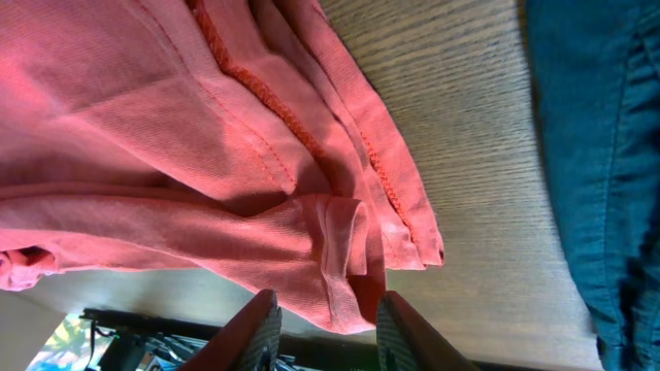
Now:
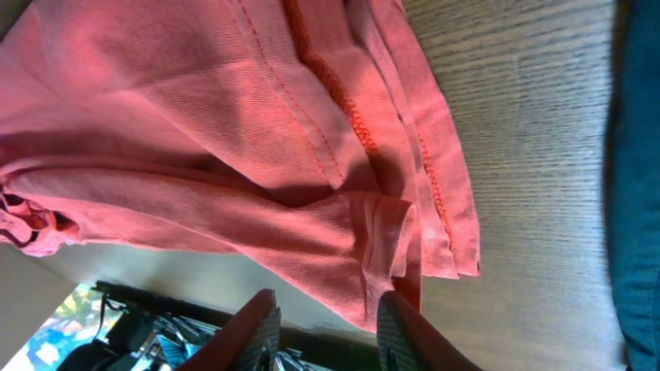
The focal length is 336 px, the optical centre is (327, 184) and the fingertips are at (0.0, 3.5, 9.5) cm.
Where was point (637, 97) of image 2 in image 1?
[549, 79]
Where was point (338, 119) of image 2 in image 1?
[277, 125]
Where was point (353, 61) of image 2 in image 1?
[276, 68]
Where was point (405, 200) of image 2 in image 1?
[356, 198]
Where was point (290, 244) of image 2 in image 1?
[250, 253]
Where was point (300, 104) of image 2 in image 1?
[236, 115]
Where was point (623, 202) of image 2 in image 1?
[559, 180]
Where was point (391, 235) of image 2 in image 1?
[342, 235]
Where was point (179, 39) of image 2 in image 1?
[106, 61]
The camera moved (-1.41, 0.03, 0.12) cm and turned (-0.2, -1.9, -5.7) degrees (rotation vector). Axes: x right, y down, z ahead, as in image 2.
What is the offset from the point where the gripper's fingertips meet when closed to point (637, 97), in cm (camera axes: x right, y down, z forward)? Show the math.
Match in image 1: (549, 79)
Lens distortion: small
With the camera's turn undone = (549, 79) rotated by (0.2, 1.9, 5.7) degrees = (575, 99)
Disparity in x = 575 - 637 = -62 px
Pixels from centre = 575 - 327 = 248 px
Depth = (focal length * move right - pixels from centre * move ahead) / disparity = (336 * (-1.41) - 248 * 0.12) / (-62) = (-473.76 - 29.76) / (-62) = -503.52 / (-62) = 8.1 cm
Right of the camera = (x - centre x) * depth / focal length = (637 - 327) * 8.1 / 336 = 7.5 cm
Down from the camera = (y - centre y) * depth / focal length = (97 - 184) * 8.1 / 336 = -2.1 cm
From the fingertips = (right, down, depth) - fingertips = (7.5, -2.1, 8.1) - (0.0, 3.5, 9.5) = (7.5, -5.6, -1.4) cm
Would the fingertips close on that exact spot? no
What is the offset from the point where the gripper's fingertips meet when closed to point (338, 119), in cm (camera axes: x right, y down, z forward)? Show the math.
Match in image 1: (277, 125)
Lens distortion: small
With the camera's turn undone = (277, 125) rotated by (0.2, 1.9, 5.7) degrees = (294, 120)
Disparity in x = 294 - 338 = -44 px
Pixels from centre = 294 - 327 = -33 px
Depth = (focal length * move right - pixels from centre * move ahead) / disparity = (336 * (-1.41) - (-33) * 0.12) / (-44) = (-473.76 - (-3.96)) / (-44) = -469.8 / (-44) = 10.7 cm
Right of the camera = (x - centre x) * depth / focal length = (338 - 327) * 10.7 / 336 = 0.4 cm
Down from the camera = (y - centre y) * depth / focal length = (119 - 184) * 10.7 / 336 = -2.1 cm
From the fingertips = (right, down, depth) - fingertips = (0.4, -2.1, 10.7) - (0.0, 3.5, 9.5) = (0.4, -5.6, 1.2) cm
Would the fingertips close on that exact spot? no
